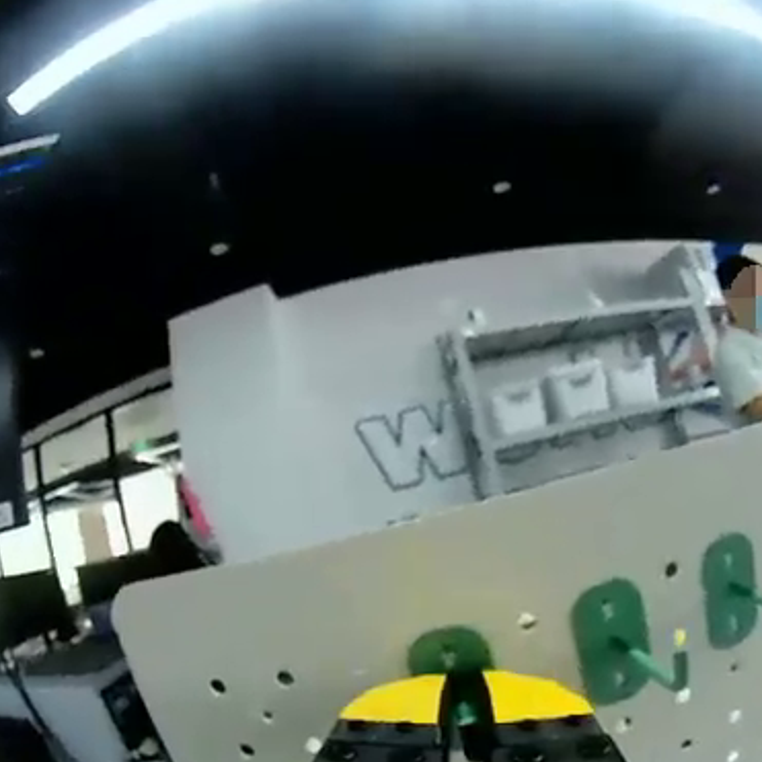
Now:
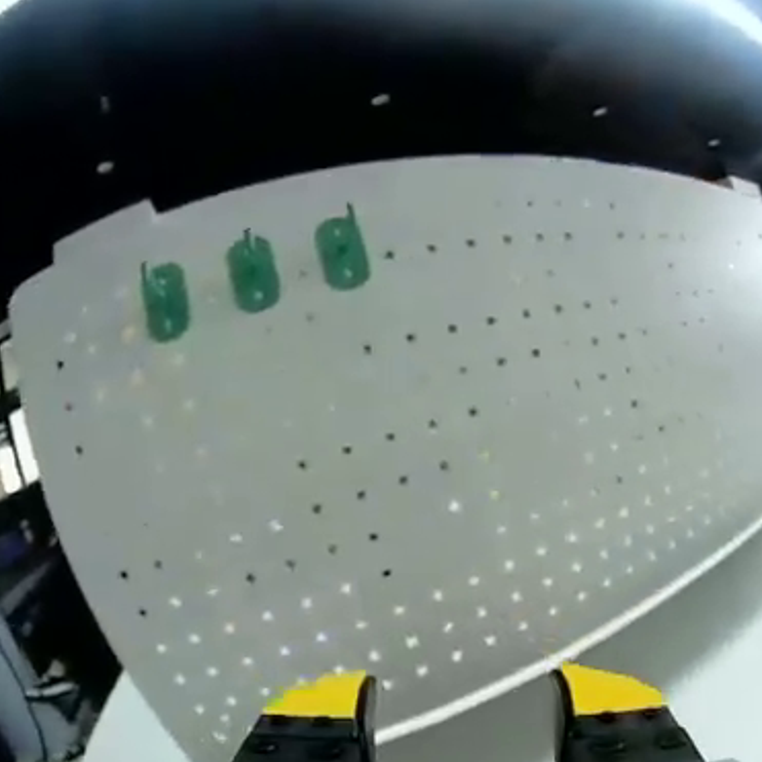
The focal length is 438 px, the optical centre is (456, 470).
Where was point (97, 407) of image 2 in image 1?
out of view
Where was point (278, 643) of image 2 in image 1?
out of view
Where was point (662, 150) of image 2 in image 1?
out of view
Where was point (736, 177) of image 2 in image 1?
out of view
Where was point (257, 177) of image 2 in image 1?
[380, 265]
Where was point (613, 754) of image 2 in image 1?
on the gripper
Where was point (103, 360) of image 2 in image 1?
out of view
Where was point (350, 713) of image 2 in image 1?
on the gripper
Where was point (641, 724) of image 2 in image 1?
on the gripper
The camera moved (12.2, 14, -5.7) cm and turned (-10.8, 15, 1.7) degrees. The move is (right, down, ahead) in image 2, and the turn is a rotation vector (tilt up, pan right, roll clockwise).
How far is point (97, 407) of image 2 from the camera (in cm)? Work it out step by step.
Same point in image 1: out of view, so can't triangulate
Estimated depth ~ 17.9 cm
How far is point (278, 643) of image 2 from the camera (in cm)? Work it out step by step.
Same point in image 1: out of view, so can't triangulate
Estimated depth ~ 23.5 cm
